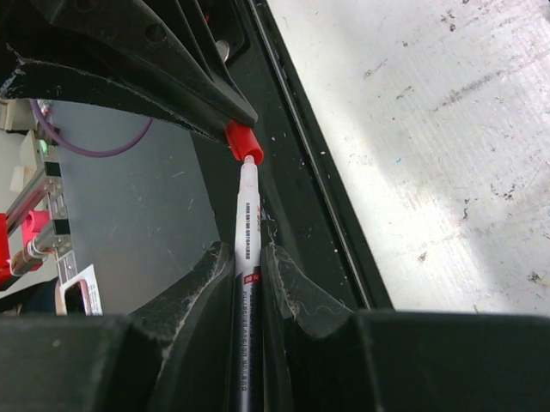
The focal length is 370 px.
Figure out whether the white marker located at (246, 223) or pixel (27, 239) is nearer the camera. The white marker located at (246, 223).
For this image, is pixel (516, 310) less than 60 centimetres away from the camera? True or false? True.
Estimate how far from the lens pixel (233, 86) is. About 20.6 centimetres.
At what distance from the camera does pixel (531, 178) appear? About 24.9 centimetres.
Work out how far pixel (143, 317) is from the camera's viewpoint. About 7.2 centimetres.
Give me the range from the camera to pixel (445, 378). About 3.0 centimetres.
